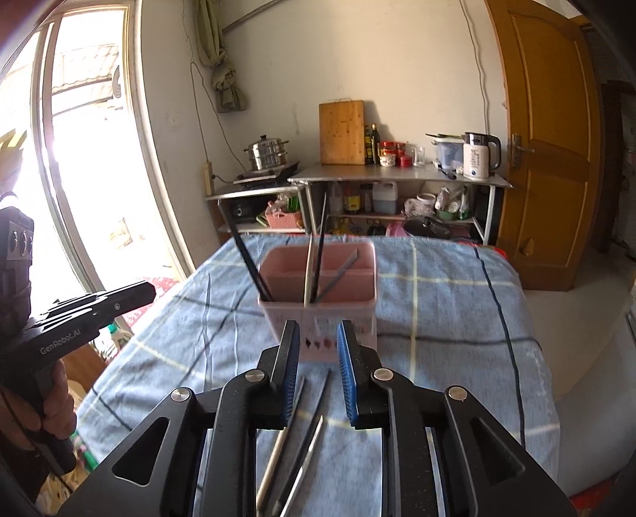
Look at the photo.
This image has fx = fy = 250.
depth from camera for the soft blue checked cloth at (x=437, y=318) 14.1 in
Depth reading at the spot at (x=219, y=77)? 50.2 in
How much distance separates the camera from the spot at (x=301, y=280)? 12.5 in
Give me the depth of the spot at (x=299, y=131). 61.0 in
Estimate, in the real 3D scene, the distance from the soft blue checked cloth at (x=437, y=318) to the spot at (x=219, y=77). 76.6 in
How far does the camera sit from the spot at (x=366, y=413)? 2.5 in
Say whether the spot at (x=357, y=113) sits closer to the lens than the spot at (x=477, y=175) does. no
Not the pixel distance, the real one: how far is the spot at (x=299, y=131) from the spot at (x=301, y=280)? 62.2 in
